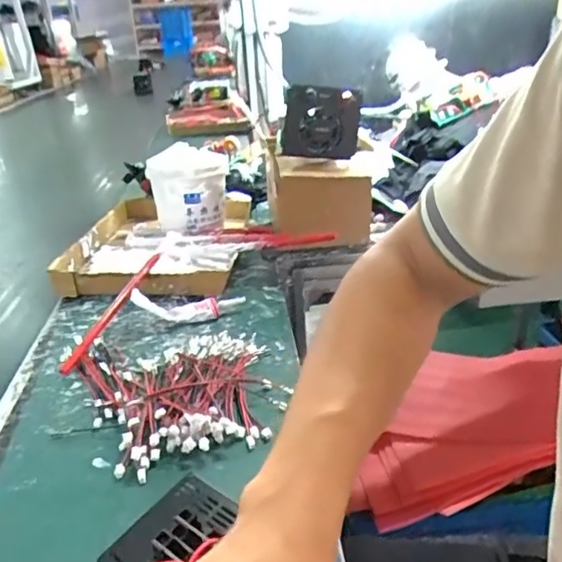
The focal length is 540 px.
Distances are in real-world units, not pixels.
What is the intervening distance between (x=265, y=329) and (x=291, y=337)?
0.123 feet

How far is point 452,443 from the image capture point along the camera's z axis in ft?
3.277

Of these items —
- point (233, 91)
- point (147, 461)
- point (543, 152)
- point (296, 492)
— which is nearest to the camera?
point (296, 492)

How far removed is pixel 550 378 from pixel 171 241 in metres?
0.859

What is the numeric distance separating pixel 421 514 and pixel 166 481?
2.045 ft

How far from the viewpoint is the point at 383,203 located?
0.866 meters

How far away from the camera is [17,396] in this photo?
0.529 meters

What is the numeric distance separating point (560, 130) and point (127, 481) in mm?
379

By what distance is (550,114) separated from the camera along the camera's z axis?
29.7 cm

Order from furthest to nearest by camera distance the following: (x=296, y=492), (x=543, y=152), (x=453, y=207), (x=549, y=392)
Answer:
(x=549, y=392)
(x=453, y=207)
(x=543, y=152)
(x=296, y=492)

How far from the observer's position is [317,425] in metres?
0.292

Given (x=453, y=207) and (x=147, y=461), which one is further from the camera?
(x=147, y=461)

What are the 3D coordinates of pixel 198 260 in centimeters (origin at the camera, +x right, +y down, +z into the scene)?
(-11.9, -3.0, 78.7)

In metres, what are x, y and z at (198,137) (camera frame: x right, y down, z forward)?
(-0.265, -0.461, 1.756)

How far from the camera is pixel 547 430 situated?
990 millimetres

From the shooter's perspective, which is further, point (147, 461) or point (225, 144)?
point (225, 144)

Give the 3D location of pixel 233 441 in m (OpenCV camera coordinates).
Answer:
(-0.039, 0.133, 0.453)

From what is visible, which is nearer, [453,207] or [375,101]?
[453,207]

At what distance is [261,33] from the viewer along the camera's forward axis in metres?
0.988

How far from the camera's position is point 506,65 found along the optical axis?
121.0cm

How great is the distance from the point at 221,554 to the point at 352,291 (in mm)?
190

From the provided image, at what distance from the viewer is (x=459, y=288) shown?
384 millimetres

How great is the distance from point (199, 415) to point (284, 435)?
0.518 ft
